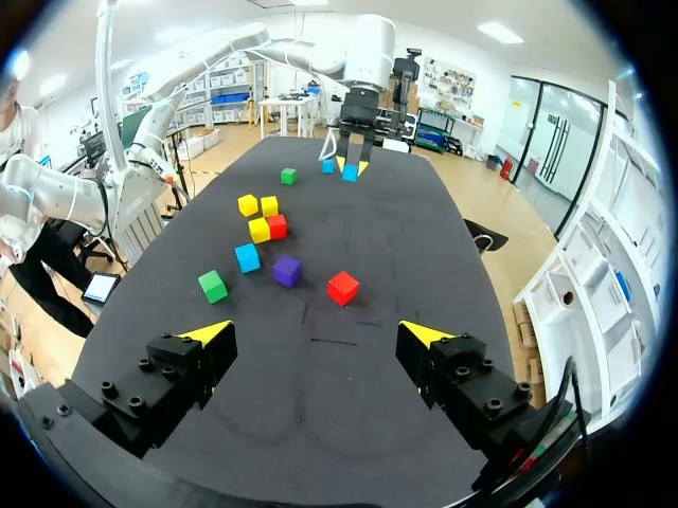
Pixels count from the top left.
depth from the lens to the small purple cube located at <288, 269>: 305 mm
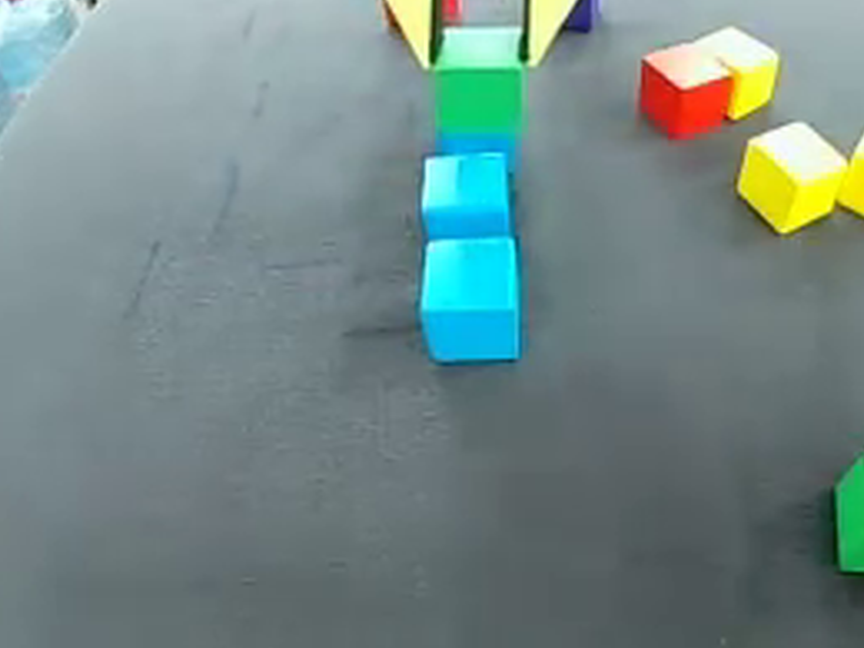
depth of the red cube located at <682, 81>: 273 mm
